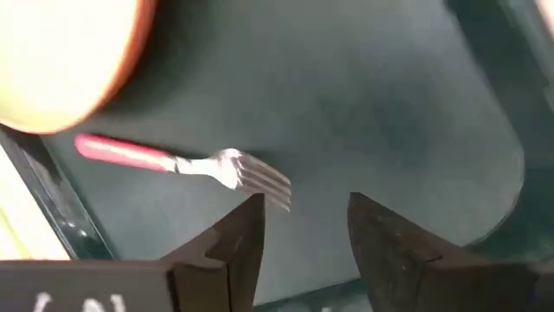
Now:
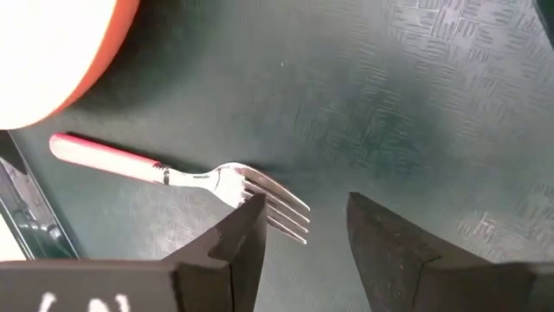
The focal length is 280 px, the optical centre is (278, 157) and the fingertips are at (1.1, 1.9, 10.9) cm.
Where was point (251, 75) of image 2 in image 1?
[251, 72]
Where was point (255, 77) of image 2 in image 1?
[255, 73]
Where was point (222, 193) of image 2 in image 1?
[223, 178]
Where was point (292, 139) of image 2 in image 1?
[288, 127]
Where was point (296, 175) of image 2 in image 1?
[288, 158]
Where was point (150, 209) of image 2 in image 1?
[164, 196]
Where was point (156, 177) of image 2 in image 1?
[168, 167]
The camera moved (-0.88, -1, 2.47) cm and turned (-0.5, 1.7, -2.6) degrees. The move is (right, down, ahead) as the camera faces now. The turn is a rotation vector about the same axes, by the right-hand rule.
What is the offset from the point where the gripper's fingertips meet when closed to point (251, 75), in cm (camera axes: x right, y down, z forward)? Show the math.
In image 1: (251, 72)
Lens distortion: small
Without the rotation = (251, 72) rotated by (0.5, -1.7, 2.6) degrees = (246, 68)
Shift in y = 68 - 75 = -7 px, too small to triangulate
Estimated depth ~ 13.2 cm
Right of the camera = (x - centre x) * depth / focal length = (251 - 278) * 13.2 / 280 = -1.3 cm
Down from the camera = (y - centre y) * depth / focal length = (75 - 157) * 13.2 / 280 = -3.9 cm
Offset = (right, down, depth) - fingertips = (-1.3, -3.9, 13.2) - (1.1, 1.9, 10.9) = (-2.4, -5.8, 2.3) cm
If I closed now, would that point be between the fingertips? no
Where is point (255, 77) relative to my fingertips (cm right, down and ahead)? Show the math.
In image 1: (255, 73)
Lens distortion: small
Without the rotation = (255, 73) rotated by (0.5, -1.7, 2.6) degrees = (250, 69)
Shift in y = 69 - 77 = -8 px, too small to triangulate
Estimated depth ~ 13.2 cm
Right of the camera = (x - centre x) * depth / focal length = (255 - 278) * 13.2 / 280 = -1.1 cm
Down from the camera = (y - centre y) * depth / focal length = (77 - 157) * 13.2 / 280 = -3.8 cm
Offset = (right, down, depth) - fingertips = (-1.1, -3.8, 13.2) - (1.1, 1.9, 10.9) = (-2.2, -5.7, 2.3) cm
If I closed now, would that point be between the fingertips? no
